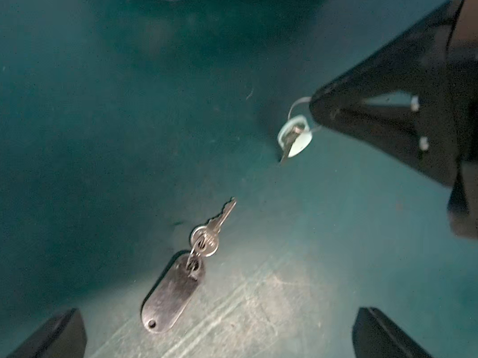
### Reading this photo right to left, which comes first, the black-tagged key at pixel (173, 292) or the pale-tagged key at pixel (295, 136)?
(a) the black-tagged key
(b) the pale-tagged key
(b) the pale-tagged key

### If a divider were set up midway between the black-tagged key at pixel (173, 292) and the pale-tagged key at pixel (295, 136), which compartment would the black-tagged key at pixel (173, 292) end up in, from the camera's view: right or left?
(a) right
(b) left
(b) left

